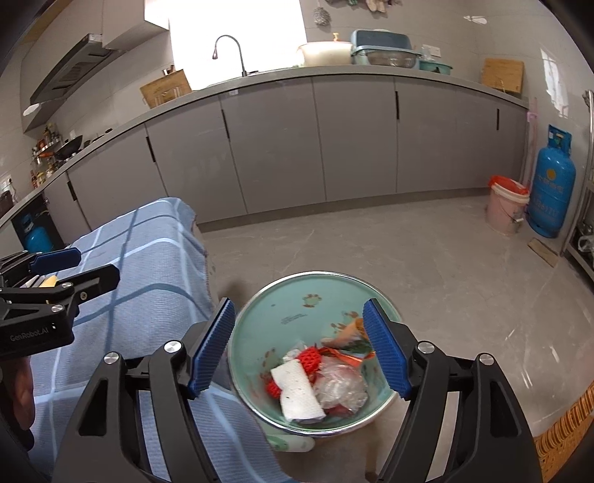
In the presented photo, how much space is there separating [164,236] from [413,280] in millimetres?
813

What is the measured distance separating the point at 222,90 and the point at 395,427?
4.365 feet

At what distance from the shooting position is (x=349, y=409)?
0.244m

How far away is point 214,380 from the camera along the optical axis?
0.586 feet

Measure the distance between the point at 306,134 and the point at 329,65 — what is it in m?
0.357

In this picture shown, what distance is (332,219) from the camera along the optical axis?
3.918 feet

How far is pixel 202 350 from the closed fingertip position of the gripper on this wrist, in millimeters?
66

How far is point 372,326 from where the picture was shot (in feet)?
0.328

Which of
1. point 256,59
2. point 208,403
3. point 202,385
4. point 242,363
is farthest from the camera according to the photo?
point 256,59

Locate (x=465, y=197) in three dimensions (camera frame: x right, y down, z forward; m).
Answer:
(1.118, -0.312, 1.206)

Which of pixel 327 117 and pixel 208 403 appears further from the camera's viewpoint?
pixel 327 117

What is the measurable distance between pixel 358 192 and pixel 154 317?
1154 millimetres

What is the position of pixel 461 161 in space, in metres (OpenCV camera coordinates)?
(0.989, -0.501, 1.054)

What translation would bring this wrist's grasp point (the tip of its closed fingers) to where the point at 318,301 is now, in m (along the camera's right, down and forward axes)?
(0.031, 0.054, 0.224)

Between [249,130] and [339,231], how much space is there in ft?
2.115

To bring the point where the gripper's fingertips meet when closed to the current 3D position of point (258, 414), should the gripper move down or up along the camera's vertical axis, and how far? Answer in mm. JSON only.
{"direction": "down", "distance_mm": 136}

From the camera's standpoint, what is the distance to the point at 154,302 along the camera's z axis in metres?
0.184

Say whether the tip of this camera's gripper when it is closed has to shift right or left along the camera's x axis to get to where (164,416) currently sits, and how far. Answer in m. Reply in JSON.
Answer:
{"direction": "left", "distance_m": 0.037}

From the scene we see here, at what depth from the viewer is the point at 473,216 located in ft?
3.392

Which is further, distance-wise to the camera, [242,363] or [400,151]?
[400,151]

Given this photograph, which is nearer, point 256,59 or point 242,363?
point 242,363

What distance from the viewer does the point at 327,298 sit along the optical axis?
0.348 metres

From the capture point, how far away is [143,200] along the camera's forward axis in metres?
1.097

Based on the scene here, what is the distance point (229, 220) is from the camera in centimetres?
124.3

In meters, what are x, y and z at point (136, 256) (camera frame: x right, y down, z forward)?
(-0.222, 0.016, 0.258)

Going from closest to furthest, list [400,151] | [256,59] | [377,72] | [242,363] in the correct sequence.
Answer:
[242,363] < [377,72] < [400,151] < [256,59]

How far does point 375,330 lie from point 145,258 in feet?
0.914
